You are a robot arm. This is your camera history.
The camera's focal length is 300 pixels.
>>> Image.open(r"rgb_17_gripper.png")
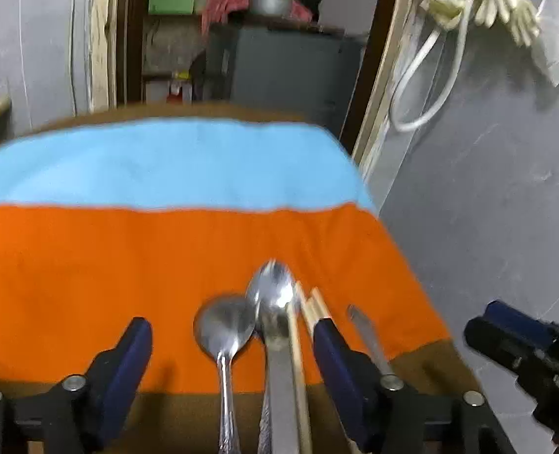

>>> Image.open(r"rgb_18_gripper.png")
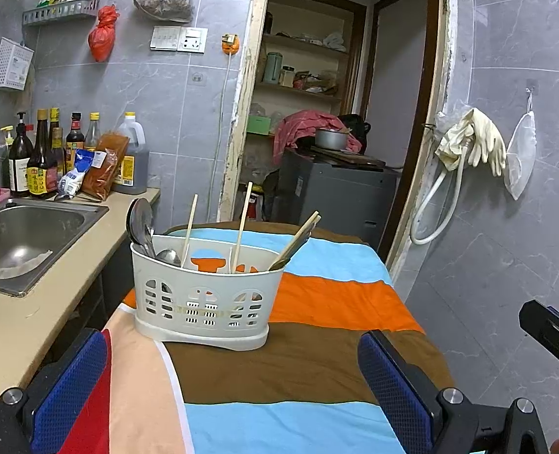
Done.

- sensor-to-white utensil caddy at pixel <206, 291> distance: 13.2 inches.
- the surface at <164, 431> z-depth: 9.3 inches.
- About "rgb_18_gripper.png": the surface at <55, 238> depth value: 26.6 inches.
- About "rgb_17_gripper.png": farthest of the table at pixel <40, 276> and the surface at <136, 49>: The surface at <136, 49>.
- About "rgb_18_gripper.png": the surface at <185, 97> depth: 33.9 inches.
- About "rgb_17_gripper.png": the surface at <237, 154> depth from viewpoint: 12.5 inches.
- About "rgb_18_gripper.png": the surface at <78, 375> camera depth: 2.8 inches.
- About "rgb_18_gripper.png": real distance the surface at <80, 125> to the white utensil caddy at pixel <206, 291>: 33.9 inches.
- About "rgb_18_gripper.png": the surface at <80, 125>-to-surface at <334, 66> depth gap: 52.1 inches.
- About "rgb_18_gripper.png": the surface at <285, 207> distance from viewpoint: 67.0 inches.
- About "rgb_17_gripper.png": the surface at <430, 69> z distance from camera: 26.7 inches.
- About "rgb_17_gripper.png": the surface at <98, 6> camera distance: 16.2 inches.
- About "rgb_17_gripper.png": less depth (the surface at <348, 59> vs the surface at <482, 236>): The surface at <482, 236>.
